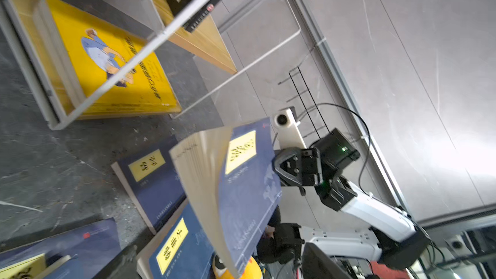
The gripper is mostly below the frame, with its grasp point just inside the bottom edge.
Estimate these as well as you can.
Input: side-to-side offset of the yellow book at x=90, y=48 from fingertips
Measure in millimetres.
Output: left: 190
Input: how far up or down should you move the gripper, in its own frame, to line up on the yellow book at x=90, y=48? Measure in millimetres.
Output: up: 81
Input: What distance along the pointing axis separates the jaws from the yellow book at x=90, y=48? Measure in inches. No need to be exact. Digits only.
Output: 10
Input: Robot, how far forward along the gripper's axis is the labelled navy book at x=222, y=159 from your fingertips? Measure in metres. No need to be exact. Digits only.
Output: 0.09
